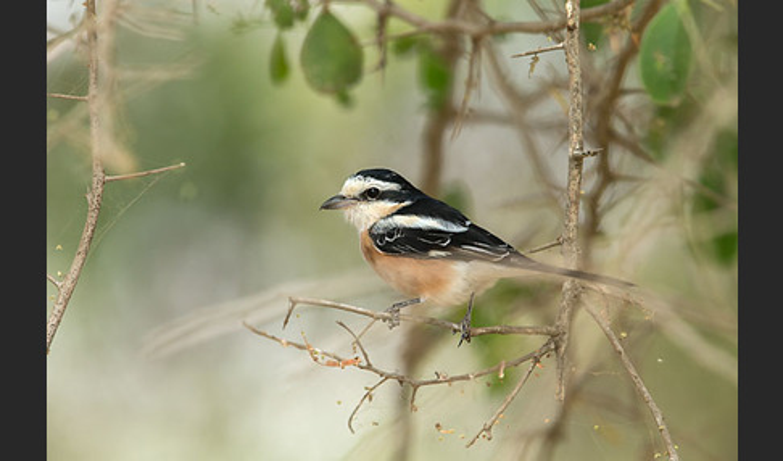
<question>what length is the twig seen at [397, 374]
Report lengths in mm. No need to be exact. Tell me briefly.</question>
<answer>Physically, the twig seen at [397, 374] is about 150mm in length.</answer>
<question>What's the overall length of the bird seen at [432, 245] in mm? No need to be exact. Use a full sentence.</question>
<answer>The longest visible dimension of the bird seen at [432, 245] is 174mm.</answer>
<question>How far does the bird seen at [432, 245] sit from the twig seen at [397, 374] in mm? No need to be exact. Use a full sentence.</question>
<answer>The bird seen at [432, 245] lies at a distance from the twig seen at [397, 374] of about 113mm.</answer>
